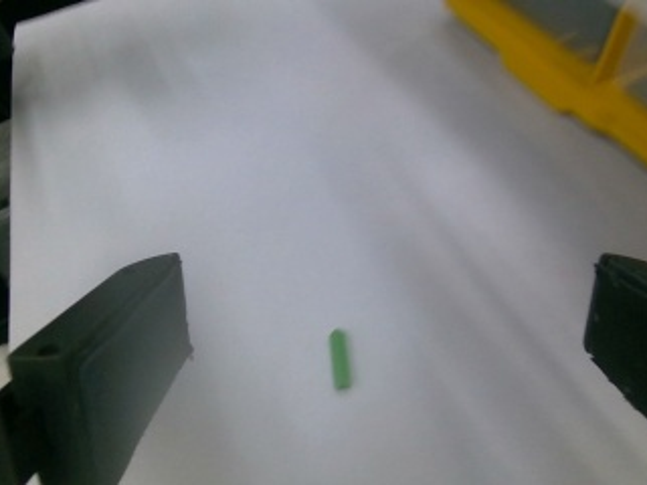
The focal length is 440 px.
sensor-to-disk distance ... not visible
sensor-to-spot at pixel (318, 362) distance ... 19.4 cm
the spot at pixel (308, 71) depth (from camera) ... 30.5 cm
closer one (the green stick, the spot at pixel (476, 55)) ... the green stick
